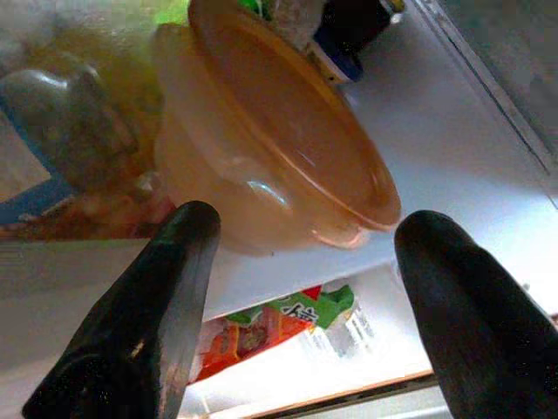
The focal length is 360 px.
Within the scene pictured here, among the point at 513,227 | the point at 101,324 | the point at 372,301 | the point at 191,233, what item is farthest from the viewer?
the point at 372,301

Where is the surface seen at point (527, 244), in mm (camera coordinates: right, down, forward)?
(252, 37, 362)

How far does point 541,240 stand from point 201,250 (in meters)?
0.390

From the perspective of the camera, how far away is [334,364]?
1.656ft

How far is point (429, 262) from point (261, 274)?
0.376ft

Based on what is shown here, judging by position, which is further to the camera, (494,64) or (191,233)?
(494,64)

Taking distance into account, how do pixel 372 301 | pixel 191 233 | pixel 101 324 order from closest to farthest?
pixel 101 324 < pixel 191 233 < pixel 372 301

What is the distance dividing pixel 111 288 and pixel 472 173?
403mm

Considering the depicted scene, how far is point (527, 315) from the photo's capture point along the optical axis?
0.060m

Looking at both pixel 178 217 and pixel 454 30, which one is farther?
pixel 454 30

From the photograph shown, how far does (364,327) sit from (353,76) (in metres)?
0.324

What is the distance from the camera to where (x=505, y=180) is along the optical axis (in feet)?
1.213

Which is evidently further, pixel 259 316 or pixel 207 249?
pixel 259 316

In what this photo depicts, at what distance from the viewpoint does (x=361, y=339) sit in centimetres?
47.8

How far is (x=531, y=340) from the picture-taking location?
57 mm

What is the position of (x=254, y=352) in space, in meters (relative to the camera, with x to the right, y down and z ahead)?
(-0.033, 0.172, 0.428)

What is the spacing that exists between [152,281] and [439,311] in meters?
0.061

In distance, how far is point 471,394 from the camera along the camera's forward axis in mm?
67

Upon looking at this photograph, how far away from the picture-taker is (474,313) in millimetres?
65

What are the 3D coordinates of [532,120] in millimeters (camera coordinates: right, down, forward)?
(258, -91, 364)

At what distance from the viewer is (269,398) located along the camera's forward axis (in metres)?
0.578

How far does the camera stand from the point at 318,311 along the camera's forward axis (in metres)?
0.402

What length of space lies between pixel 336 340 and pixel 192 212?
0.454m
